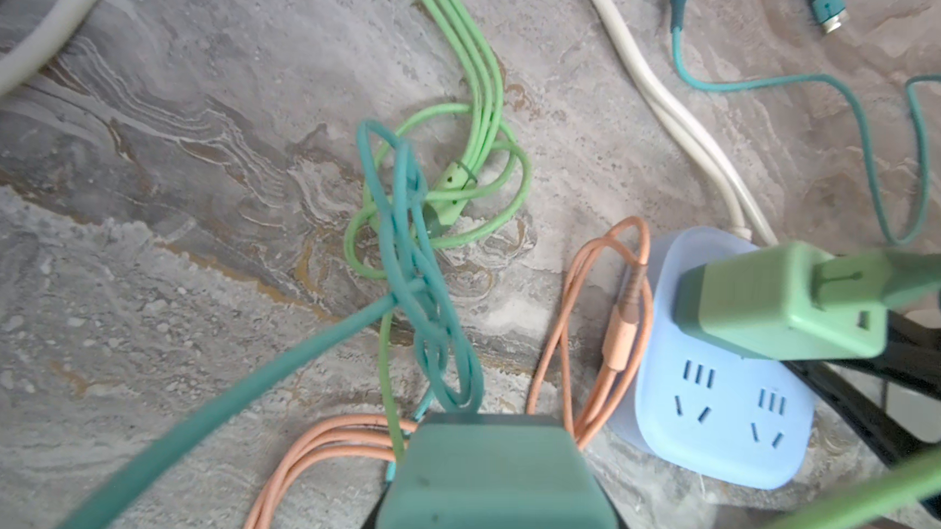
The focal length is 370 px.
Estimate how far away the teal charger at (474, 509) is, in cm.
6.1
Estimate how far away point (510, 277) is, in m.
0.166
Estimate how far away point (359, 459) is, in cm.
14.4
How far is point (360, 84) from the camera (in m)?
0.154
